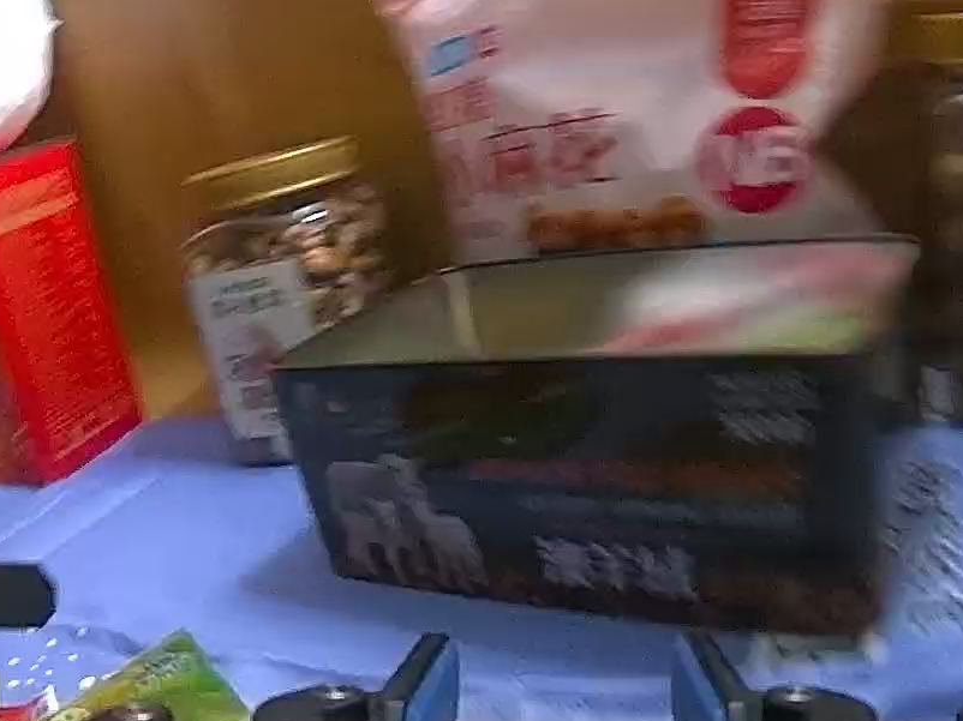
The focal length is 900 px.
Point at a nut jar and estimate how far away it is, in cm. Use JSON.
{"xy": [287, 254], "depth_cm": 41.1}
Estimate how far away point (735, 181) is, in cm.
33.3
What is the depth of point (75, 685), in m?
0.270
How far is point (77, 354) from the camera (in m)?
0.499
